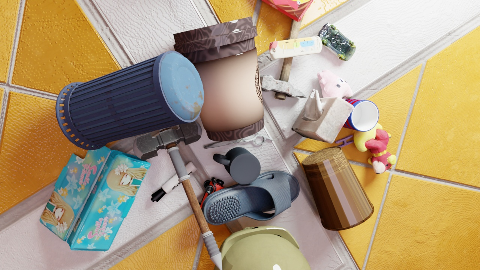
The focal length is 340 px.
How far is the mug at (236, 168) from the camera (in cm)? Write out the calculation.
Edges: (218, 153), (248, 184)
Physical size ≈ 9.9 cm
Apparent size = √((248 - 218)² + (184 - 153)²) = 43 px
Depth = focal length × physical size / apparent size = 340 × 9.9 / 43 = 78.3 cm
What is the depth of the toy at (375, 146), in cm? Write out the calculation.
Edges: (355, 131), (385, 171)
Physical size ≈ 12.8 cm
Apparent size = √((385 - 355)² + (171 - 131)²) = 50 px
Depth = focal length × physical size / apparent size = 340 × 12.8 / 50 = 87.0 cm
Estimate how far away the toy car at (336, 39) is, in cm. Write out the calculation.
Edges: (321, 28), (352, 55)
Physical size ≈ 9.9 cm
Apparent size = √((352 - 321)² + (55 - 28)²) = 41 px
Depth = focal length × physical size / apparent size = 340 × 9.9 / 41 = 82.1 cm
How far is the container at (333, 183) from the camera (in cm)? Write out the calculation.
Edges: (324, 148), (351, 227)
Physical size ≈ 20.4 cm
Apparent size = √((351 - 324)² + (227 - 148)²) = 83 px
Depth = focal length × physical size / apparent size = 340 × 20.4 / 83 = 83.6 cm
